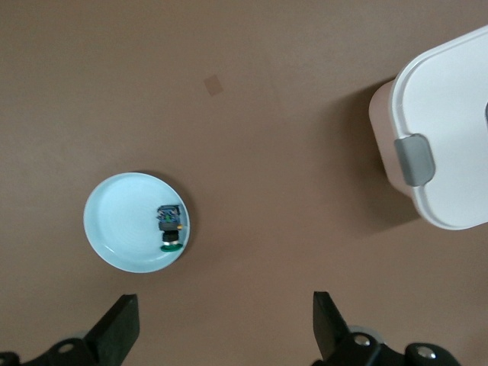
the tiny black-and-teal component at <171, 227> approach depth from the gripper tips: 33.9 centimeters.
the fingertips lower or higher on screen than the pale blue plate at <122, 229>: Lower.
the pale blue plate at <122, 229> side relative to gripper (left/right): Left.
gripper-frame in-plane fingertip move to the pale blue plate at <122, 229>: Left by 21.5 centimeters / down by 4.8 centimeters.
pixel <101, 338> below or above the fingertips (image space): Below.
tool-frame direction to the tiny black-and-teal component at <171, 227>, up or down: Down.
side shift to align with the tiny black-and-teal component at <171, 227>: Left by 11.9 centimeters.
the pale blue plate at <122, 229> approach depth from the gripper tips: 36.5 centimeters.
